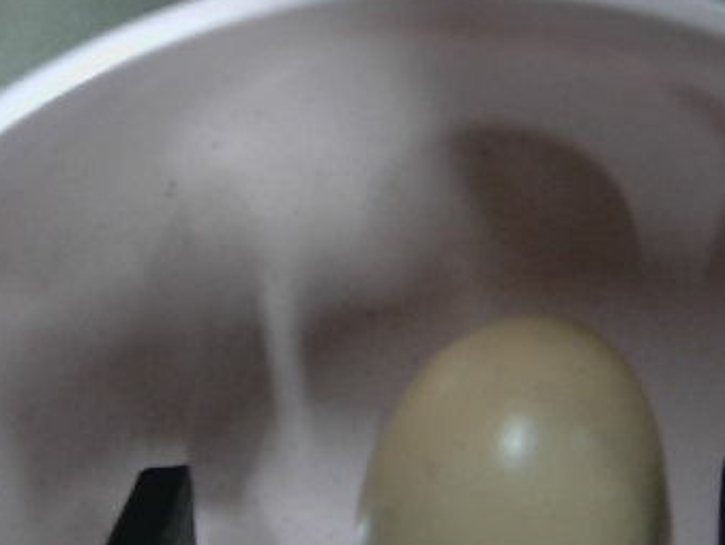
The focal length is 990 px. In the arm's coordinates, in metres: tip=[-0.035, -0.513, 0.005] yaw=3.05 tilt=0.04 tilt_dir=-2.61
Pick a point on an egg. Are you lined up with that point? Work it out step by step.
Egg: pixel (511, 505)
Going straight down, the gripper lands at: (449, 502)
Gap right in the image ≈ 0.006 m
Gap up in the image ≈ 0.013 m
Image right, in the arm's axes = (cos(yaw), sin(yaw)) = (cos(3.05), sin(3.05)) = (-0.996, 0.091)
Image up, in the arm's axes = (-sin(yaw), cos(yaw)) = (-0.091, -0.996)
Move = gap right × image right + gap up × image up = 0.006 × (-0.996, 0.091) + 0.013 × (-0.091, -0.996) = (-0.007, -0.012) m
Goal = tip + move = (-0.035, -0.513) + (-0.007, -0.012) = (-0.042, -0.525) m
Distance to move = √((-0.007)² + (-0.012)²) = 0.014 m
Lined up (within 0.02 m)? 0.014 < 0.02, so yes
